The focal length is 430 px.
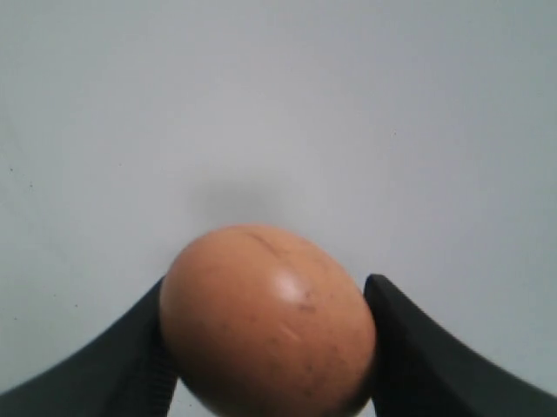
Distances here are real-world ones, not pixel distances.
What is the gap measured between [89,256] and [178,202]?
0.322ft

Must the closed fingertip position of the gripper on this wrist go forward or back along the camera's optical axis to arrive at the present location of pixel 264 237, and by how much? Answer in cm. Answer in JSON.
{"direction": "back", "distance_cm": 2.1}

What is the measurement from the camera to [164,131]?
1.127ft

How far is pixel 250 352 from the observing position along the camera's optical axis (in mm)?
84

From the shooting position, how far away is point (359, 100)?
0.309 meters

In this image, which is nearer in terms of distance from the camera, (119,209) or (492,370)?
(492,370)

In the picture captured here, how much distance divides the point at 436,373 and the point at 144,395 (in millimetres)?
54

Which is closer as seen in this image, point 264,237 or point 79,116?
point 264,237

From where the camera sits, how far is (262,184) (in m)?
0.335

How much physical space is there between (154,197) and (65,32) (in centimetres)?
14.8

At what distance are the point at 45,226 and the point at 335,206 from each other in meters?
0.251

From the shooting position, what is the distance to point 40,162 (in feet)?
1.223

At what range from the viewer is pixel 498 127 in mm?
297

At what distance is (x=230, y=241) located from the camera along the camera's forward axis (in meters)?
0.097

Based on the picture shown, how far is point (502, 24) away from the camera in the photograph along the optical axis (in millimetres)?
289

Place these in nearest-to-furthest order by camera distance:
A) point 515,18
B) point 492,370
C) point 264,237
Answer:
point 492,370 < point 264,237 < point 515,18

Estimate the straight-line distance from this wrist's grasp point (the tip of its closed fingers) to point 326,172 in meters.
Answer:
0.212

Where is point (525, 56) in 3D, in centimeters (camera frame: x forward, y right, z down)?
(28.9, 16.1, -9.3)

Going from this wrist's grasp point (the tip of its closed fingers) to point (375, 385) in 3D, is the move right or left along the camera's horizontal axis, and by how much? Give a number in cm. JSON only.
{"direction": "right", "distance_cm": 2.3}

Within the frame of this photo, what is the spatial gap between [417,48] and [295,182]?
125mm

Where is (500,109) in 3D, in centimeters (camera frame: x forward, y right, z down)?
(29.5, 14.8, -5.9)

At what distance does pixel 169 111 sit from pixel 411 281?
0.736ft

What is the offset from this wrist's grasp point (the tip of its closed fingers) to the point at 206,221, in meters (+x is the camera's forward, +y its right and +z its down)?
(0.230, -0.058, -0.013)

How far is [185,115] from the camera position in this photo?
1.105ft

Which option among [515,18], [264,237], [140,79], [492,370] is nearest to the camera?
[492,370]

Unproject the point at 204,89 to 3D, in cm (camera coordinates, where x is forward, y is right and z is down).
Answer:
(33.0, -5.7, -8.2)

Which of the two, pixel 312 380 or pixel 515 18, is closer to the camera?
pixel 312 380
